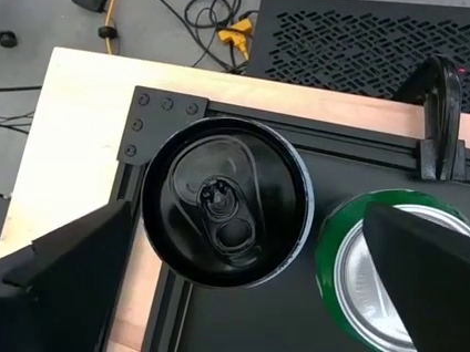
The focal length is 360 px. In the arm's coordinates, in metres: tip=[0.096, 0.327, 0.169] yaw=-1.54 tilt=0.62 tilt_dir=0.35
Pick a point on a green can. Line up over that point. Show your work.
Green can: at (353, 292)
Going straight down, the gripper lands at: (249, 218)
Offset right in the image ≈ 0.032 m
Offset up in the image ≈ -0.025 m
Image right, in the arm's axes = (cos(yaw), sin(yaw)) = (cos(-1.54), sin(-1.54)) = (0.031, -1.000)
Image up, in the arm's axes = (-sin(yaw), cos(yaw)) = (1.000, 0.031)
Move = offset right · image right + offset up · image up = 0.032 · (0.031, -1.000) + (-0.025) · (1.000, 0.031) = (-0.024, -0.033) m
Goal = tip + move = (0.096, 0.327) + (-0.024, -0.033) = (0.072, 0.294) m
Distance to move = √((-0.024)² + (-0.033)²) = 0.041 m
Lined up before the move (within 0.02 m)? 0.041 ≥ 0.02, so no
